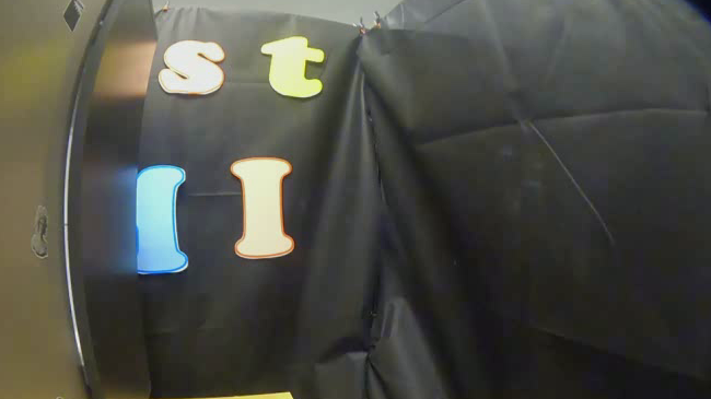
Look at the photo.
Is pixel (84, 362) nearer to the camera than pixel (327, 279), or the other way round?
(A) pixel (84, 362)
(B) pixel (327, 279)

A

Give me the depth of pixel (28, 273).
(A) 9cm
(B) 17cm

B

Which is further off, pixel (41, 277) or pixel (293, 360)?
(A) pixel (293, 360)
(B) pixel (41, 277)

A

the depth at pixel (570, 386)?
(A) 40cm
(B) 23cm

A

